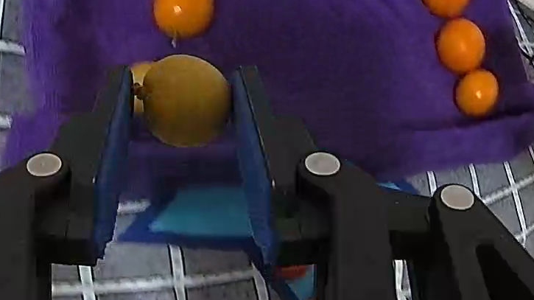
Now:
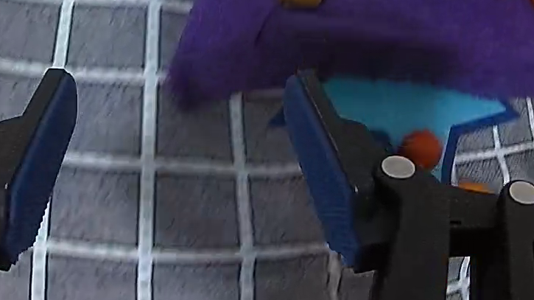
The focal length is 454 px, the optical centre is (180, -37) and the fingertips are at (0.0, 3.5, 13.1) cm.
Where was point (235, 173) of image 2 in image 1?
[82, 291]
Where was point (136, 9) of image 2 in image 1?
out of view
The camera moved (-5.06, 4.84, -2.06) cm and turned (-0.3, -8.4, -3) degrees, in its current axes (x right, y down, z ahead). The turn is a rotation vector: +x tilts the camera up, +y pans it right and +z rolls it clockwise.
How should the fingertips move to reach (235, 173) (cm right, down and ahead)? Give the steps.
Match in image 1: (82, 291)
Lens distortion: too large to triangulate
Depth ≈ 18.3 cm
Right of the camera ≈ 2.4 cm
Down from the camera ≈ 9.2 cm
Offset = (right, down, depth) - fingertips = (2.4, 9.2, 18.3) - (0.0, 3.5, 13.1) = (2.4, 5.7, 5.2) cm
Between the fingers? no
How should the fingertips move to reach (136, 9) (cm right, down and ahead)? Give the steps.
Match in image 1: out of view, so can't triangulate
Depth ≈ 22.0 cm
Right of the camera = (x - centre x) * depth / focal length = (136 - 180) * 22.0 / 454 = -2.1 cm
Down from the camera = (y - centre y) * depth / focal length = (9 - (-37)) * 22.0 / 454 = 2.2 cm
Offset = (right, down, depth) - fingertips = (-2.1, 2.2, 22.0) - (0.0, 3.5, 13.1) = (-2.1, -1.3, 8.9) cm
Between the fingers? no
